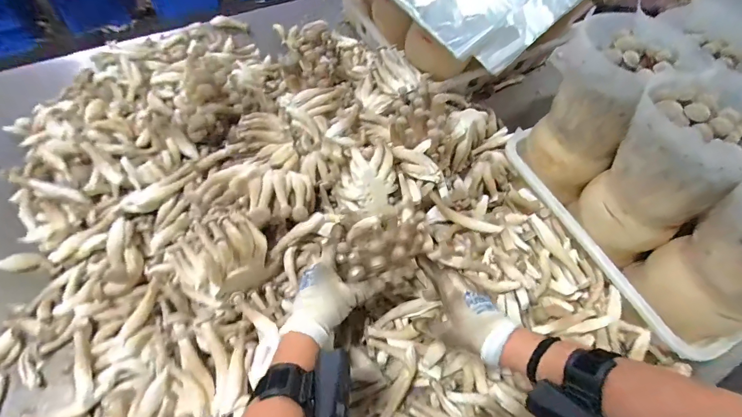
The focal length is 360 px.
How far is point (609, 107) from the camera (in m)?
0.506
